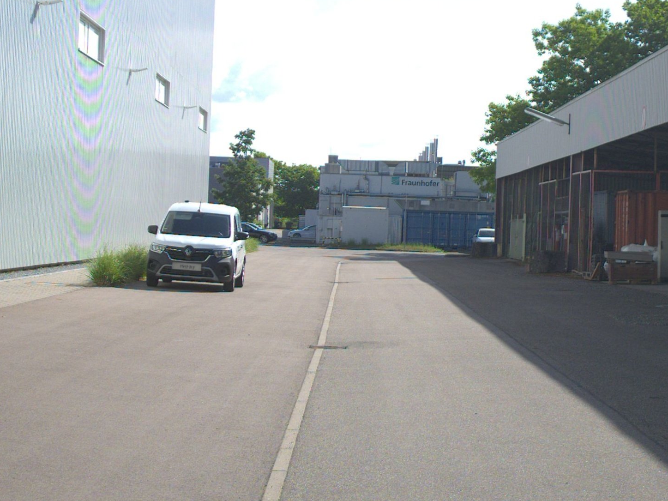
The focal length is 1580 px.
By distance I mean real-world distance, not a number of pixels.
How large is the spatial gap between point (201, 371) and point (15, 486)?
285 inches

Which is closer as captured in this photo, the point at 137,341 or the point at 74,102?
the point at 137,341

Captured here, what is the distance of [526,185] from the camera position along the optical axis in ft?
240

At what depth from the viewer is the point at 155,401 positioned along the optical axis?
13076 millimetres

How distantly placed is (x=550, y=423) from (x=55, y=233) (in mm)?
25822

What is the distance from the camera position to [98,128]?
42.0m

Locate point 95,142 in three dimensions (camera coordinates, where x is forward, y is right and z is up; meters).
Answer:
(41.55, -6.27, 2.82)

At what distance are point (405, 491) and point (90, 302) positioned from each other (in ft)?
57.6

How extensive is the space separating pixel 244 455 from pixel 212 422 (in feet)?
5.27

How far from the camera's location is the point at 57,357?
1623 cm

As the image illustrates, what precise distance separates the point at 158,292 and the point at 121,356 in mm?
12910

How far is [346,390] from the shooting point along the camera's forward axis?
1474 centimetres

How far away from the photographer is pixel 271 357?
18.2 m

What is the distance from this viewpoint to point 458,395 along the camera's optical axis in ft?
46.8

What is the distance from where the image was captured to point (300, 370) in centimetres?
1675

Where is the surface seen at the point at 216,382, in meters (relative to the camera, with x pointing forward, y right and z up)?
(14.91, -1.10, -1.23)

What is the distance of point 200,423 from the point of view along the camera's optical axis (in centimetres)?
1176

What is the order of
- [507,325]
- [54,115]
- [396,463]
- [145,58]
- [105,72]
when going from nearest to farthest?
[396,463], [507,325], [54,115], [105,72], [145,58]

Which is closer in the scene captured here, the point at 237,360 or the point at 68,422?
the point at 68,422

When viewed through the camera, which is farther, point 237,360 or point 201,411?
point 237,360

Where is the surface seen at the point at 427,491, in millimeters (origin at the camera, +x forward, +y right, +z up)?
(9090, 535, -1377)

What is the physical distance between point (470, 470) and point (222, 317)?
14.7m

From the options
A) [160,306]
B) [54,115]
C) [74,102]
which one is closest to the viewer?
[160,306]
